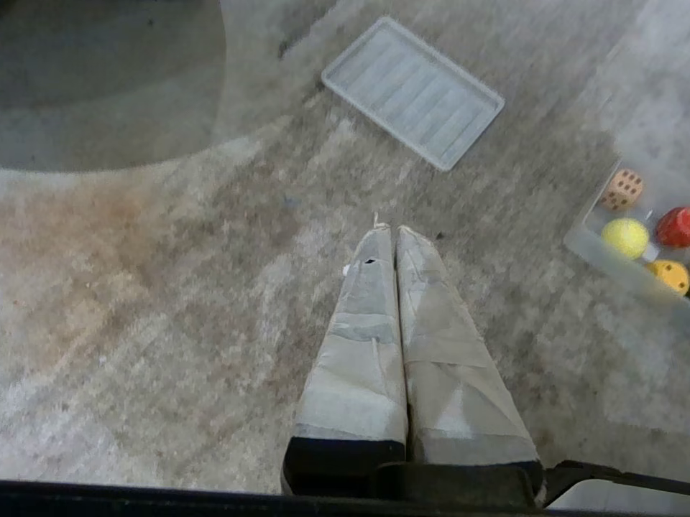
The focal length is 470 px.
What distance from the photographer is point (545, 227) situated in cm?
74.0

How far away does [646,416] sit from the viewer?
26.02 inches

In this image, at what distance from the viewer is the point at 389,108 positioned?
785mm

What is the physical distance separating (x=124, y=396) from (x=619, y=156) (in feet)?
2.836

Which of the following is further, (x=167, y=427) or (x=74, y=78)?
(x=74, y=78)

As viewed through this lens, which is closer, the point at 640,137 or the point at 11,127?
the point at 11,127

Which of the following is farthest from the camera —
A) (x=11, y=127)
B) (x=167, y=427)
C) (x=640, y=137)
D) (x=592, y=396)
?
(x=640, y=137)

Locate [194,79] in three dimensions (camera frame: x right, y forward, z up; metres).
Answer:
(-0.250, 0.777, 0.297)

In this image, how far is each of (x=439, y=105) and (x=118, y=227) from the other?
1.801 feet

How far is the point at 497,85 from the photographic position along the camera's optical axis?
82.2cm

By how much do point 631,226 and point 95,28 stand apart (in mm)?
920

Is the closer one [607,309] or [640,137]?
[607,309]

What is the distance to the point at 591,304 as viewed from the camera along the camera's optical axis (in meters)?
0.706

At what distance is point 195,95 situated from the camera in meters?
0.767

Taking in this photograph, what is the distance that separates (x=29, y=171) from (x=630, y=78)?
103.2 centimetres

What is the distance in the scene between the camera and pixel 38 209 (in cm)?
68.5

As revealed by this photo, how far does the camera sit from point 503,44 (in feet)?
2.795

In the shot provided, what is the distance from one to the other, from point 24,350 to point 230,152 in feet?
1.315

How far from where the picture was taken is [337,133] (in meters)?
0.764

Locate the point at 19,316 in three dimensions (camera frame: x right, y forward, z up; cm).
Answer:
(-44.5, 63.5, -8.0)

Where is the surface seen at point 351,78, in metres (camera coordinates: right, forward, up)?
(0.010, 0.798, 0.306)

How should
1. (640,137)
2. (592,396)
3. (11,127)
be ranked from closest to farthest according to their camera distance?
(592,396) < (11,127) < (640,137)

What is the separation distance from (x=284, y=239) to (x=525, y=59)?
1.814 ft
